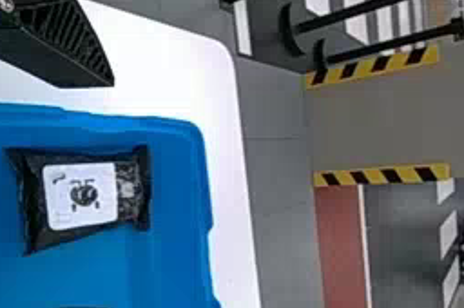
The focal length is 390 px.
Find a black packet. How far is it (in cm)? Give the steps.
Position in the image: (75, 205)
Edges: (21, 201), (149, 176)
Span in pixels = √((149 - 21)² + (201 - 176)²) = 130 px
Real span ≈ 11.7 cm
Depth = focal length × real span / span in pixels = 390 × 11.7 / 130 = 35.1 cm
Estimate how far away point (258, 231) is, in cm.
201.5
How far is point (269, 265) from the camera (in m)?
2.082
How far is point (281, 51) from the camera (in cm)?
230.6
